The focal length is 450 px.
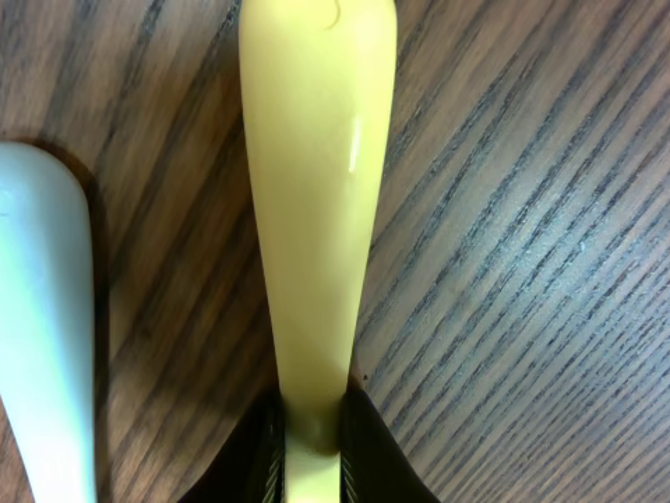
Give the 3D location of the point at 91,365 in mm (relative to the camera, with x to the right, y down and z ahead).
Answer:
(-48, 23, 87)

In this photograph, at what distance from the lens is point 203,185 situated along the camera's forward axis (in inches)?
3.01

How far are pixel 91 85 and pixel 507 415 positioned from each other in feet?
0.334

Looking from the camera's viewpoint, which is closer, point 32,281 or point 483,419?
point 32,281

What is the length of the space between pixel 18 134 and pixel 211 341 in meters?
0.050

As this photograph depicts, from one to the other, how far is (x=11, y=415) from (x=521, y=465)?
110mm

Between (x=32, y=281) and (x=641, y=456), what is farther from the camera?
(x=641, y=456)

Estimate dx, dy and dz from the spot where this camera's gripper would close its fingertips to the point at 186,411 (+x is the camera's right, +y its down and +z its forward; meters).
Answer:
(-0.026, 0.000, 0.001)

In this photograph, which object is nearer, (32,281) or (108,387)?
(32,281)

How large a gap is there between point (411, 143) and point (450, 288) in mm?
28

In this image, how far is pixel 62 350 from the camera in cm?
8.0

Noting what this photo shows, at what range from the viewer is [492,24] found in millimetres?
69

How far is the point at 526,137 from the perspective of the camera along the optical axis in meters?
0.076

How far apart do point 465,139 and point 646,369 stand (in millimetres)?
63

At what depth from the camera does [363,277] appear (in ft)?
0.269

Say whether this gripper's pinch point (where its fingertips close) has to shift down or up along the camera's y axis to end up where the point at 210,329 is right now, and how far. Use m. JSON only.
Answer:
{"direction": "up", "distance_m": 0.019}

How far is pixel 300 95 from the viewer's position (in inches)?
2.54

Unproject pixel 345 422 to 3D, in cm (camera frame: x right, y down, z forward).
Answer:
(0.2, 3.0, 7.9)

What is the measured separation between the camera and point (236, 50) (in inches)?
2.69

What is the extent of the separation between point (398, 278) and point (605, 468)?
0.070 metres

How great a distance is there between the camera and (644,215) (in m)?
0.082

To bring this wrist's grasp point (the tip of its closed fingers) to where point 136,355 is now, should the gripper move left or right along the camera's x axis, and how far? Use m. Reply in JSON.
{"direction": "left", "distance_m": 0.034}

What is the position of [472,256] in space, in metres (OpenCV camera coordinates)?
(0.025, 0.001, 0.084)

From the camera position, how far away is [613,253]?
0.278 ft

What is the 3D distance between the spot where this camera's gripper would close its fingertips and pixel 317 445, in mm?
7
